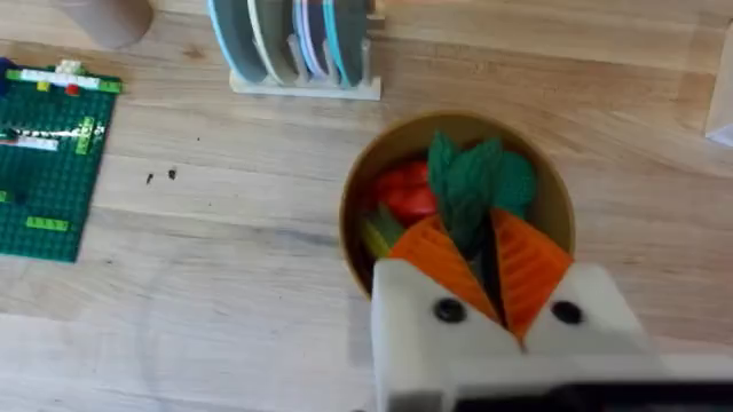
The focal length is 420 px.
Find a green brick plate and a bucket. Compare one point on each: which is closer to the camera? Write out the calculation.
Green brick plate: at (52, 155), depth ≈ 35.5 cm
Bucket: at (353, 218), depth ≈ 27.2 cm
Depths: 27.2 < 35.5
Closer: bucket
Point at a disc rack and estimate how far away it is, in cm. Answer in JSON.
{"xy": [309, 89], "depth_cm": 37.0}
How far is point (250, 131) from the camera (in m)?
0.365
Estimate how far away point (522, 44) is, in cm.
38.4
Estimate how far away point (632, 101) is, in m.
0.372
